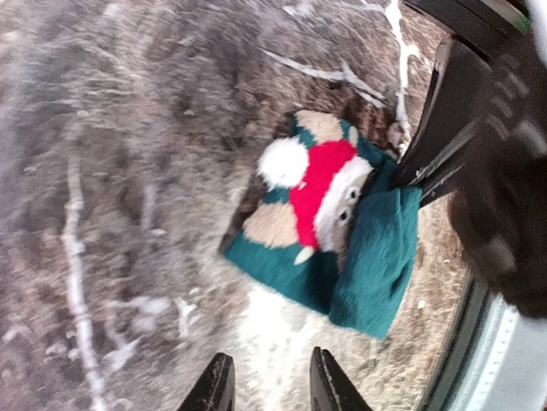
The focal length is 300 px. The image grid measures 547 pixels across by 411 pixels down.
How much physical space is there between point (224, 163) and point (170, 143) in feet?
0.08

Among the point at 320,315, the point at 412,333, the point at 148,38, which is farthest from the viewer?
the point at 412,333

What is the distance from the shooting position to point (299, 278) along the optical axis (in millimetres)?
127

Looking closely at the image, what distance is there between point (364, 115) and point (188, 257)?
0.11 metres

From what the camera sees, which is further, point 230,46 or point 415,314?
point 415,314

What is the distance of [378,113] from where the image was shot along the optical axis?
151 millimetres

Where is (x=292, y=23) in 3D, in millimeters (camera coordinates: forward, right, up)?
(133, 10, 93)

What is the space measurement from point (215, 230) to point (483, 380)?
0.28m

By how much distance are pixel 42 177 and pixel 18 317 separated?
6.4cm

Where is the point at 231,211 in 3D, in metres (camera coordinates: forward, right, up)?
(0.125, -0.018, -0.003)

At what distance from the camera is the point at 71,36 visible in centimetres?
9.8

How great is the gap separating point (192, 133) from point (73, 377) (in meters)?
0.12

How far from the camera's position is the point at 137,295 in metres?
0.11

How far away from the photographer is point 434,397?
0.18 metres

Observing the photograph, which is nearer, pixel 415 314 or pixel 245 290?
pixel 245 290

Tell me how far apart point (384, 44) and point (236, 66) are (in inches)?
3.72

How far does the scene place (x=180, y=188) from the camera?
11.7 centimetres

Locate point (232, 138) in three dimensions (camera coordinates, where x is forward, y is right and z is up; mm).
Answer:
(125, -17, 29)

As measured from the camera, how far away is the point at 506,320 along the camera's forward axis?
0.21m

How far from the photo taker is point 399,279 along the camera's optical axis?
118 millimetres

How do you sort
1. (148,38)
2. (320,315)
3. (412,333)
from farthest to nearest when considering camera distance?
(412,333) > (320,315) > (148,38)

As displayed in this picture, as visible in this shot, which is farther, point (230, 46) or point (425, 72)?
point (425, 72)

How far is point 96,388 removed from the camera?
0.10m
